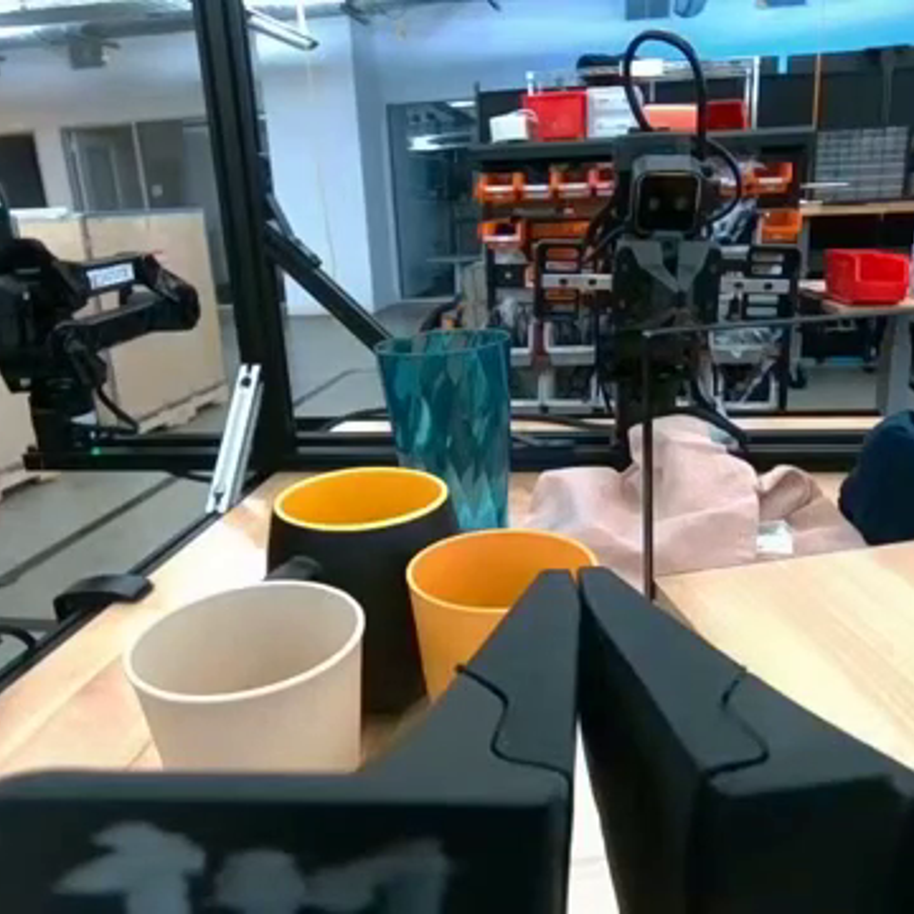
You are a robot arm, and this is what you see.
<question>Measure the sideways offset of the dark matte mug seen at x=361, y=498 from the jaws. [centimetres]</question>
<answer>Left: 8.1 cm</answer>
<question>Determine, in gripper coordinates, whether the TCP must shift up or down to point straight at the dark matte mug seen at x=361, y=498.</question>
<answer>Down</answer>
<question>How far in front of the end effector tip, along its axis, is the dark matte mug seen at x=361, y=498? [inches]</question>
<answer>~12.3 in</answer>
